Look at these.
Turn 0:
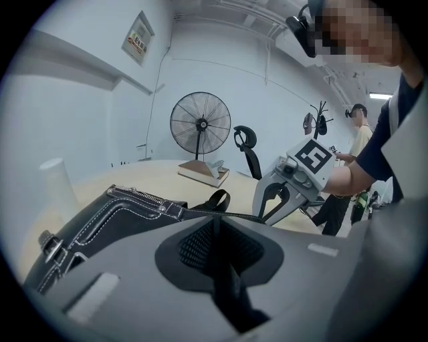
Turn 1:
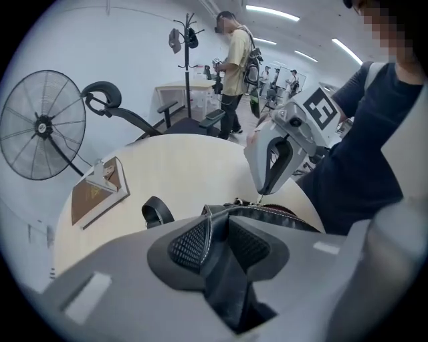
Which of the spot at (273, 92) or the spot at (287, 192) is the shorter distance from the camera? The spot at (287, 192) is closest.
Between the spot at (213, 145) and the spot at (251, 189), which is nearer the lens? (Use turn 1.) Should be the spot at (251, 189).
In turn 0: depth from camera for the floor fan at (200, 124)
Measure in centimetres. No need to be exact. Roughly 121 cm.
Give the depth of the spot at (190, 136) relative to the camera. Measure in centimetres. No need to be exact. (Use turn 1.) Its depth is about 42 cm.
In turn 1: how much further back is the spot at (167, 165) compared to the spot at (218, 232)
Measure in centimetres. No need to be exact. Looks like 21 cm.
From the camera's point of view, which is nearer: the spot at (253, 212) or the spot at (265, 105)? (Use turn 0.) The spot at (253, 212) is nearer the lens.
